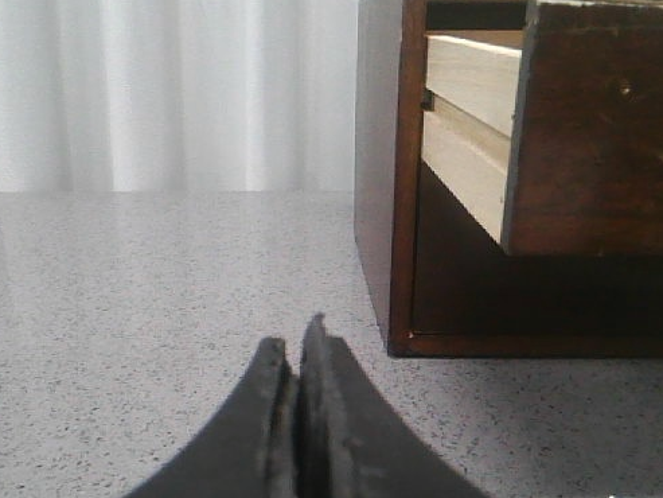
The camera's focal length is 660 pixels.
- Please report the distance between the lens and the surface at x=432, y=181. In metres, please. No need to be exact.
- approx. 0.35 m
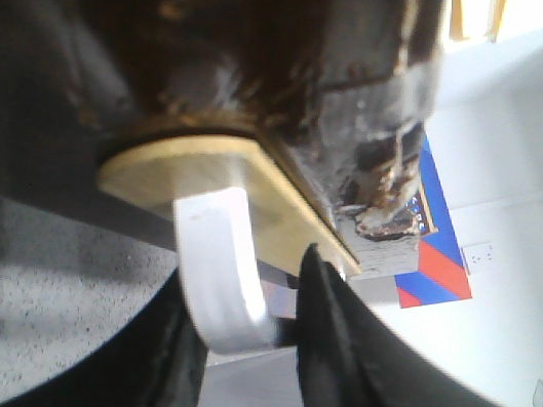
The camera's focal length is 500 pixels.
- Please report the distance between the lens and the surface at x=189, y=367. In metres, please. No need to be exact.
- approx. 0.09 m
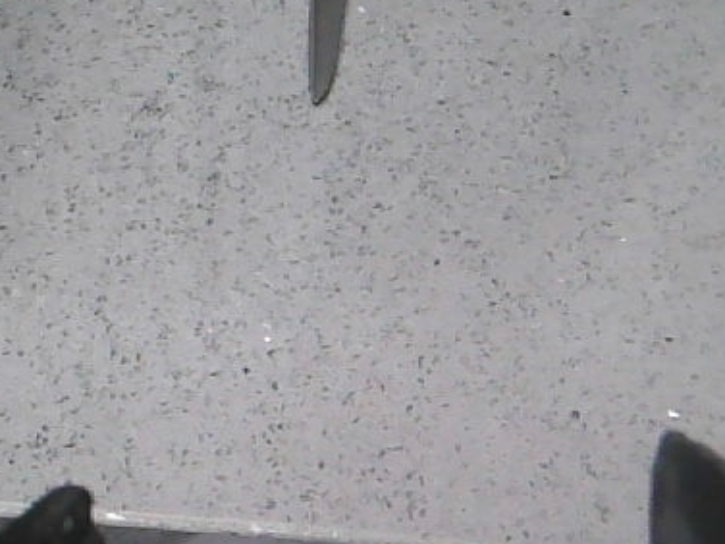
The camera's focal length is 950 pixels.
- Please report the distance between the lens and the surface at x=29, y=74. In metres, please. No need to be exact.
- approx. 0.33 m
